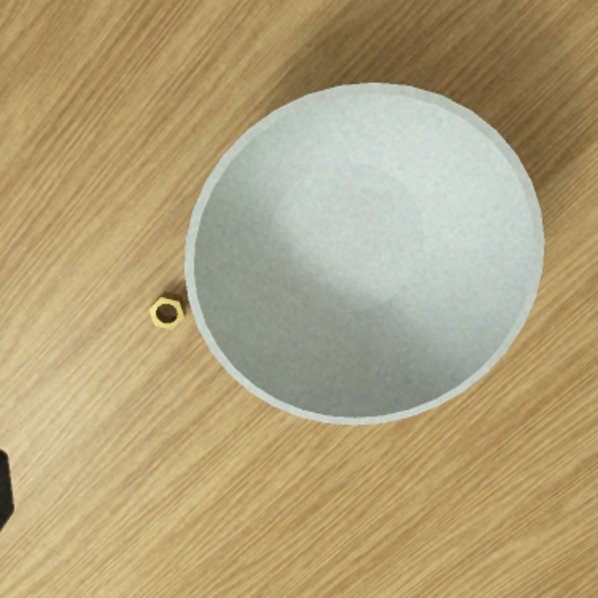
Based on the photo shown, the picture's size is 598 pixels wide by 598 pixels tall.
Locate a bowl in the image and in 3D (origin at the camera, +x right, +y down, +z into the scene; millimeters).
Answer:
(365, 253), at (26, -19, 200)

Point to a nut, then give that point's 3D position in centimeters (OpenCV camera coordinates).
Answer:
(163,318), at (-5.7, 0.8, 20.5)

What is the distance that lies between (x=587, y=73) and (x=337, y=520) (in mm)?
220

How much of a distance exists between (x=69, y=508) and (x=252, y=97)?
207 mm

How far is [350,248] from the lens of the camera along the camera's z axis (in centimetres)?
19.9

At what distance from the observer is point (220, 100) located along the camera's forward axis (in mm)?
178

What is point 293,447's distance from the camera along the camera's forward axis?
237 millimetres

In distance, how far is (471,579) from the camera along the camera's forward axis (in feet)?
0.90

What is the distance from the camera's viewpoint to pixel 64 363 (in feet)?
0.70

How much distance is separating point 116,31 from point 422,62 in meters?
0.11

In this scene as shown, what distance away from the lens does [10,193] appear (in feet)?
0.61

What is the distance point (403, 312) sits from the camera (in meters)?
0.20

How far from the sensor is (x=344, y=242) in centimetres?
19.7

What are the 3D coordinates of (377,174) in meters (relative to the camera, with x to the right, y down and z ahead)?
(0.030, -0.048, 0.188)

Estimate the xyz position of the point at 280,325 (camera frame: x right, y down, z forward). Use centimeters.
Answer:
(-0.7, 1.0, 19.9)
